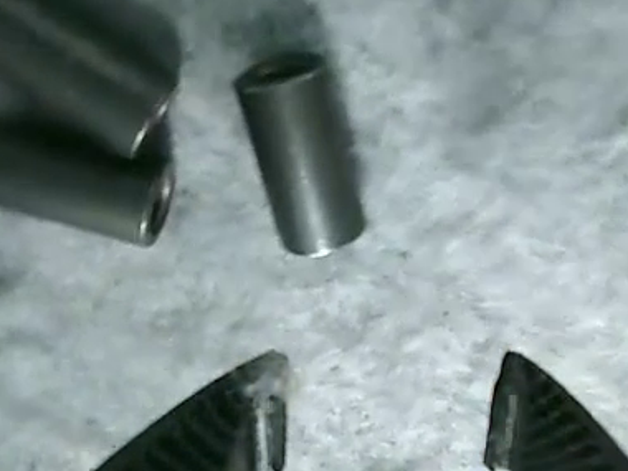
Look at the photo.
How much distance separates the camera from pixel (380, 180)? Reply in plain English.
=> I'd estimate 14.9 centimeters.
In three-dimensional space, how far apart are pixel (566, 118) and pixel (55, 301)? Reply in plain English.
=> Best guess: 11.6 centimeters.
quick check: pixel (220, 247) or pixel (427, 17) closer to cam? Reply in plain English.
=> Pixel (427, 17) is in front.
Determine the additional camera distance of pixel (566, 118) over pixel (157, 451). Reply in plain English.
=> Roughly 3.8 centimeters farther from the camera.
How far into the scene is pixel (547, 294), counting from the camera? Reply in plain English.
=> 15.7 centimeters.
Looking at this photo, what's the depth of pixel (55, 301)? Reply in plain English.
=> 17.0 centimeters from the camera.
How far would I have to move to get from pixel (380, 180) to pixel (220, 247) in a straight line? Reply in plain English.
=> I get 3.7 centimeters.
